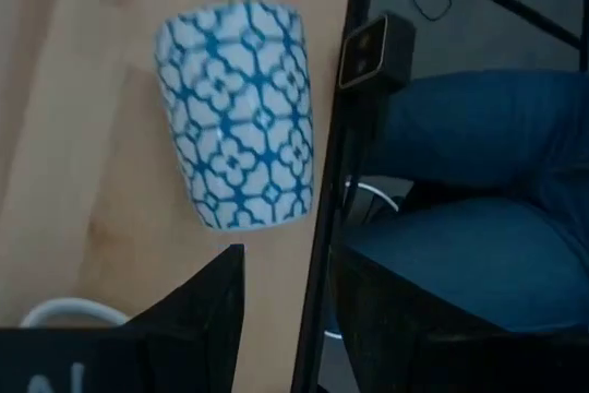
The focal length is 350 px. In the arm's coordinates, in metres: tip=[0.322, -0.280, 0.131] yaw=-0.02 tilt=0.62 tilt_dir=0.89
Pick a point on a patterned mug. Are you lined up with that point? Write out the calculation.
Patterned mug: pixel (230, 56)
Where the gripper would land, going straight down: (192, 253)
Offset right in the picture ≈ -0.006 m, ignoring height (the point only appears right of the landing spot because of the viewpoint)
Offset up in the picture ≈ 0.089 m
Picture right, in the arm's axes = (cos(yaw), sin(yaw)) = (cos(-0.02), sin(-0.02)) = (1.000, -0.020)
Picture up, in the arm's axes = (-sin(yaw), cos(yaw)) = (0.020, 1.000)
Move = offset right × picture right + offset up × picture up = -0.006 × (1.000, -0.020) + 0.089 × (0.020, 1.000) = (-0.004, 0.089) m
New position = tip + move = (0.322, -0.280) + (-0.004, 0.089) = (0.318, -0.191) m
Distance to move = √((-0.004)² + 0.089²) = 0.089 m
Lined up (within 0.02 m)? 0.089 ≥ 0.02, so no
